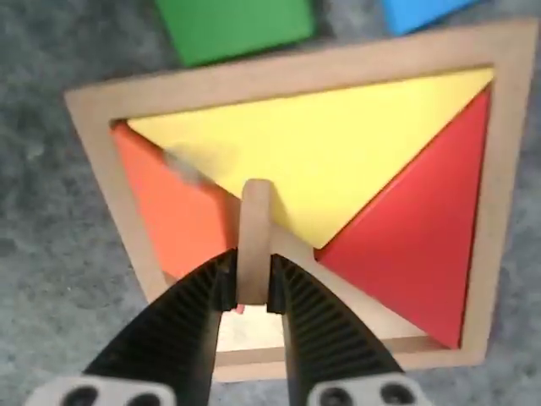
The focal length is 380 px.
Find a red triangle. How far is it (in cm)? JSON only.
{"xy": [423, 228], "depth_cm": 12.2}
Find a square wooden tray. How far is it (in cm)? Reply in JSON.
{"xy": [279, 72], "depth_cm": 10.4}
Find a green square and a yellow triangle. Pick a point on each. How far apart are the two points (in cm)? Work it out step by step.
Green square: at (237, 25), depth: about 9.7 cm
Yellow triangle: at (338, 144), depth: about 11.1 cm
Difference in the image plane: about 3.9 cm
Depth difference = 11.1 - 9.7 = 1.4 cm
Straight-line distance = sqrt(difference in the image plane^2 + depth difference^2) = sqrt(3.9^2 + 1.4^2) = 4.1 cm
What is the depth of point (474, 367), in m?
0.163
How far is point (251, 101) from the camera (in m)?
0.108
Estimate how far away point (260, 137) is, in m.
0.112
